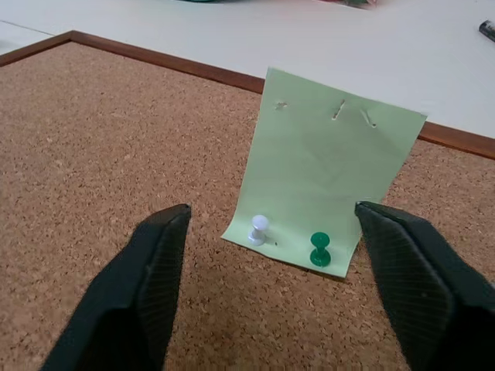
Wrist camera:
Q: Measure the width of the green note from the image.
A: The width of the green note is 5.2 centimeters.
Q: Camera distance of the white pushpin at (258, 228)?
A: The depth of the white pushpin at (258, 228) is 11.7 centimeters.
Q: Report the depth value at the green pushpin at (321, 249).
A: The estimated depth of the green pushpin at (321, 249) from the camera is 11.3 centimeters.
